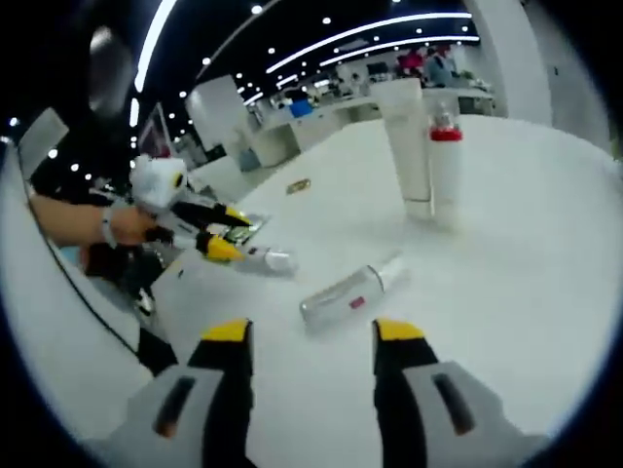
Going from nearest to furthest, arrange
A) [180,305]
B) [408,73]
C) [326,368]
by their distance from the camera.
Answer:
1. [326,368]
2. [180,305]
3. [408,73]

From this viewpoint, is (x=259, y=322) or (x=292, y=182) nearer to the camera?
(x=259, y=322)

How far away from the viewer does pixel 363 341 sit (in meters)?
0.169

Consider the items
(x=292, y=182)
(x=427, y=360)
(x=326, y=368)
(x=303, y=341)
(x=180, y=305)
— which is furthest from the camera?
(x=292, y=182)

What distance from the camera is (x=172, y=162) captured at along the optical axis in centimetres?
22.0

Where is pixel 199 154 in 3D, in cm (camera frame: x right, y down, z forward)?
(-295.6, -200.7, 444.4)

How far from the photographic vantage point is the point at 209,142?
4095 mm

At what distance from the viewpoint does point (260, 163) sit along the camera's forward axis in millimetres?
3992

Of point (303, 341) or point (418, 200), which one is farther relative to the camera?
point (418, 200)

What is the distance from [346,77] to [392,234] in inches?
255.36

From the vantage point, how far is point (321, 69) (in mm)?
4609

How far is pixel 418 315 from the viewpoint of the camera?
167mm

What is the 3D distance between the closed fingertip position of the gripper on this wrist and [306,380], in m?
0.091

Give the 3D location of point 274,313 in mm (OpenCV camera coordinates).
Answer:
(-46, 100, 233)

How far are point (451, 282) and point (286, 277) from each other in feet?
0.685

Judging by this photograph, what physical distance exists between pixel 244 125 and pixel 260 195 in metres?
3.984

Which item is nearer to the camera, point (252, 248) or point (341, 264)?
point (341, 264)

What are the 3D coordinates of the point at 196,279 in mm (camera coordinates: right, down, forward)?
(-233, 95, 352)

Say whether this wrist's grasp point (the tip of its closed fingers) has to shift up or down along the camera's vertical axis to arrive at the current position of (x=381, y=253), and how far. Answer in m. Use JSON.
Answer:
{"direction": "up", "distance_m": 0.027}

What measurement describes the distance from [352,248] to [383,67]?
19.199 ft

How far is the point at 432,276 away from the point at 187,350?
33.8 centimetres

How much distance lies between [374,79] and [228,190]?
4915 millimetres

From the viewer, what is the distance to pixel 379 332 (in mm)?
91

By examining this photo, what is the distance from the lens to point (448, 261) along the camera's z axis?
0.641 ft

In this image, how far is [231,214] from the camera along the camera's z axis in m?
0.309

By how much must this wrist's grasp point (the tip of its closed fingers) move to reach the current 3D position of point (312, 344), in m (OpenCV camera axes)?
(-0.011, 0.059, 0.057)

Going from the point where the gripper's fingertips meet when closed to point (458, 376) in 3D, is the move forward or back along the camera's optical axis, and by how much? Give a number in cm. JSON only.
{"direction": "back", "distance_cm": 8.3}
